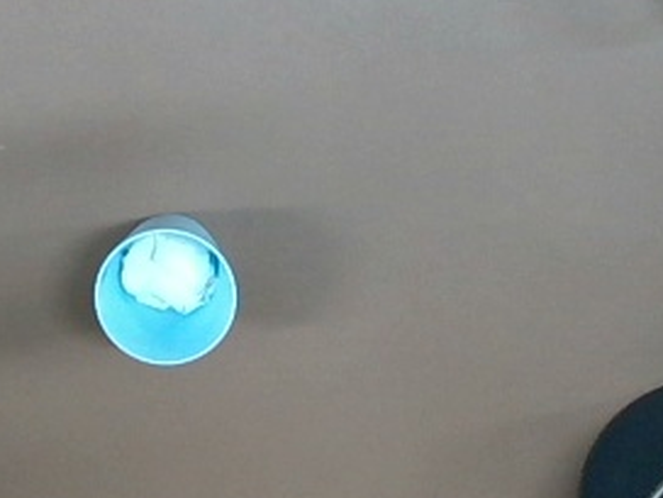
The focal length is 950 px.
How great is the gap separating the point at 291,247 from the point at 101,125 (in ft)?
0.45

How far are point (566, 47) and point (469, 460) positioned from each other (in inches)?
10.65

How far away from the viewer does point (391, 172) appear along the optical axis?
581 mm

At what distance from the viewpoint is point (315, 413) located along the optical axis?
61.7cm

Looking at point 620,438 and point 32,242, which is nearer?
point 32,242

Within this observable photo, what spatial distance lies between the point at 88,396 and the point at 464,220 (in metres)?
0.26

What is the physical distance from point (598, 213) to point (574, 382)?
11.2 cm

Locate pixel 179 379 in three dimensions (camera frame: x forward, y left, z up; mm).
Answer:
(600, 98, -83)

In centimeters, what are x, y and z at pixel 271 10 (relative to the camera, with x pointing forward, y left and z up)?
(54.7, 3.5, 13.9)

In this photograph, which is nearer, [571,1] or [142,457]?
[571,1]

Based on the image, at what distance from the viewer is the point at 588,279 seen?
2.016ft

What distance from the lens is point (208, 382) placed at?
0.60 m

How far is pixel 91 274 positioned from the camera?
575mm

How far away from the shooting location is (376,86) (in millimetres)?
566

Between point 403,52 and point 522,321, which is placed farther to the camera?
point 522,321

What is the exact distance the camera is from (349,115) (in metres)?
0.57

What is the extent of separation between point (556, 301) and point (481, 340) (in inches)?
2.09

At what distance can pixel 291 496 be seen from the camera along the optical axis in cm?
63.0

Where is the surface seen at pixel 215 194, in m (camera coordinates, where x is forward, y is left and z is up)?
(0.571, 0.071, 0.034)

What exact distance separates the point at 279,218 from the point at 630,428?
26.2cm

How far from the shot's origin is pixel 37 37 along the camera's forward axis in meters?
0.53
